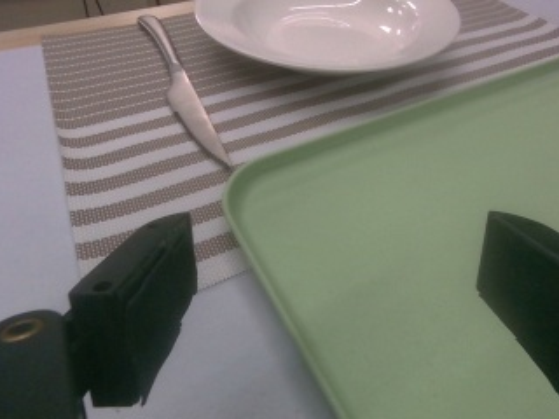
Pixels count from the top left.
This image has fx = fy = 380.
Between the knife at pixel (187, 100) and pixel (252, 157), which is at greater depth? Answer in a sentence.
That would be the knife at pixel (187, 100).

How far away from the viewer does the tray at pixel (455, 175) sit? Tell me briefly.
Roughly 218 mm from the viewpoint.

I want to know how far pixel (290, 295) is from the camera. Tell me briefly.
171 mm.

